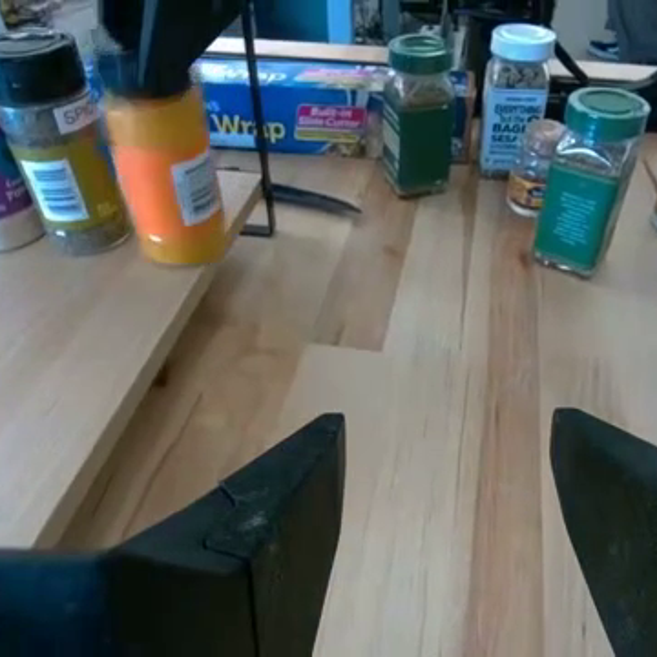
[request] Drawing a vertical divider line midway between the yellow jar at (57, 137) and the orange jar at (165, 166), which side of it is the orange jar at (165, 166) on, left or right?
[reply] right
[request] If the yellow jar at (57, 137) were nudged slightly to the right in the image, would the gap between it and the orange jar at (165, 166) in the photo shrink?
[reply] yes
